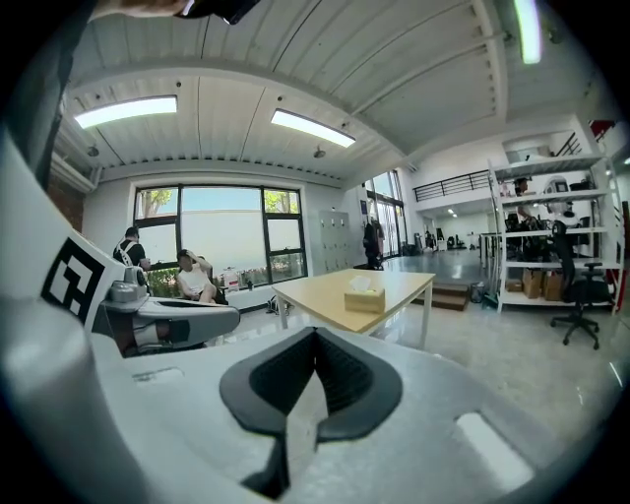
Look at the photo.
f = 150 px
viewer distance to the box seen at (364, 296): 0.6 m
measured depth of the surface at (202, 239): 2.3 m
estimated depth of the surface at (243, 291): 2.5 m
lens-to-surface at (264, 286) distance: 2.9 m
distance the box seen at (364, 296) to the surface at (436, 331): 1.5 m
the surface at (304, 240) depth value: 3.4 m
